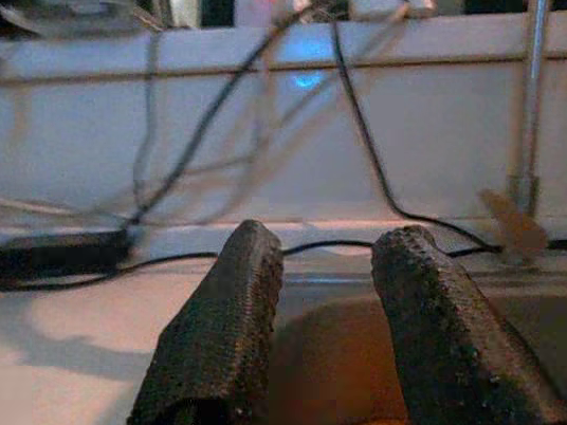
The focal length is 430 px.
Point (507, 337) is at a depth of 63mm.
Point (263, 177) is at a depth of 448mm.
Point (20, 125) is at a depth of 465mm.
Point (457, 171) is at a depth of 422mm.
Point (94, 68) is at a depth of 435mm.
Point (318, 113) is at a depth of 422mm.
